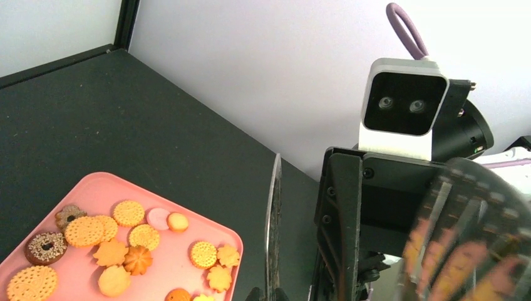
Would the round orange cookie near <203, 258> go between two walls 5.7 cm apart?

Yes.

Measure how far the pink sandwich cookie near <157, 214> and the round orange cookie near <203, 258> are from each other.

11.1 cm.

